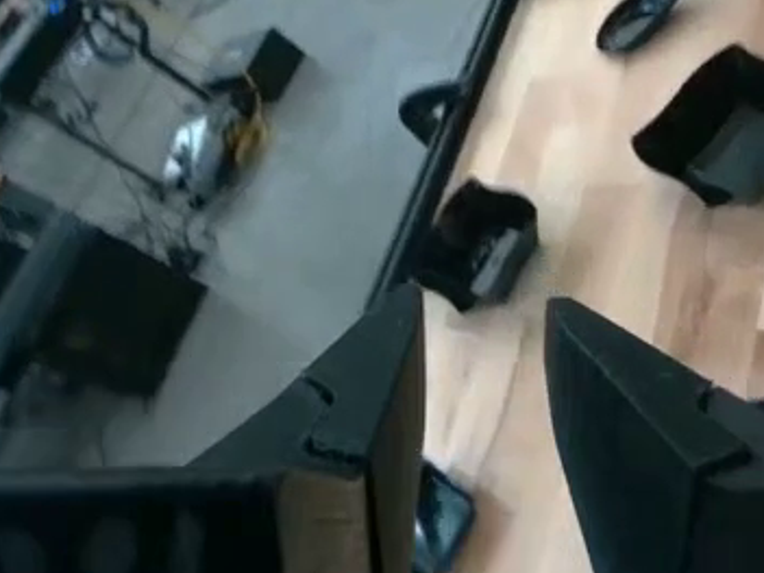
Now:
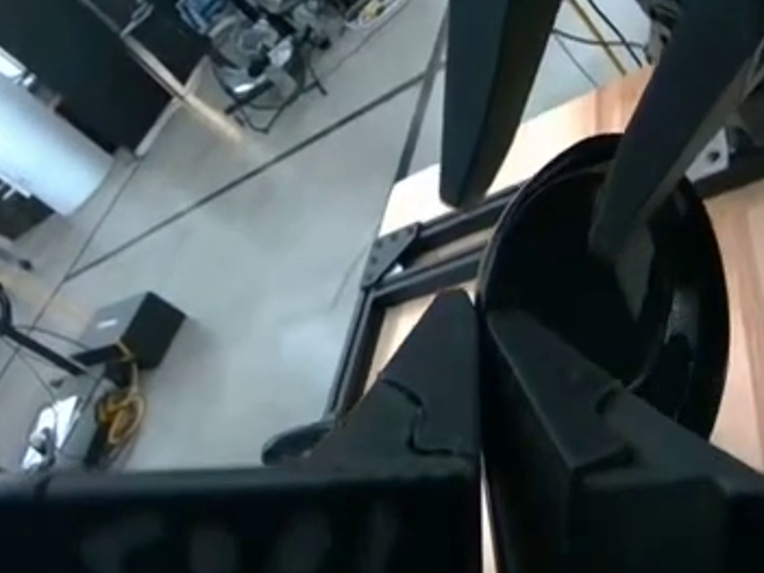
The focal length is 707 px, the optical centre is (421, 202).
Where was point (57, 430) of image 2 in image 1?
[192, 147]
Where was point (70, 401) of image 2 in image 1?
[202, 123]
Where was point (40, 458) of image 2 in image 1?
[178, 169]
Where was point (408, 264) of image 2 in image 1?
out of view
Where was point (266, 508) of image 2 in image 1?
on the gripper
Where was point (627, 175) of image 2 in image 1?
moved
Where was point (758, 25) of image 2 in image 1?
moved
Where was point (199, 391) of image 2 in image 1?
[317, 123]
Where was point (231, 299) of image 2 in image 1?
[349, 41]
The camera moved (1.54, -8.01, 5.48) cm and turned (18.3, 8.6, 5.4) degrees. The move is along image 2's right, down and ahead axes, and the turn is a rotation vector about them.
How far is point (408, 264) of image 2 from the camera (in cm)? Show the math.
Match in image 1: out of view, so can't triangulate
Depth by eye ≈ 65.7 cm
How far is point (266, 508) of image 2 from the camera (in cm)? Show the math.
Match in image 1: it moves with the camera, so can't triangulate
Depth by eye ≈ 3.6 cm
